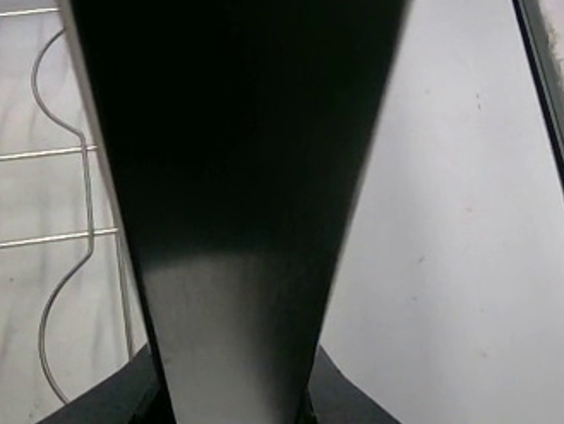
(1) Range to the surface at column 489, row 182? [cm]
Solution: 33.7
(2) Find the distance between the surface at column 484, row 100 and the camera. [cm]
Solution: 36.7
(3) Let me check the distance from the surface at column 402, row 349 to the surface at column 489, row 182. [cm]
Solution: 10.4
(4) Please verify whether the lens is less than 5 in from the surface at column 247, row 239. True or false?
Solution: True
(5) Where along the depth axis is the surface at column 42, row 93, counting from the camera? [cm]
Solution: 34.9
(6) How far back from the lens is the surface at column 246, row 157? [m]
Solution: 0.052
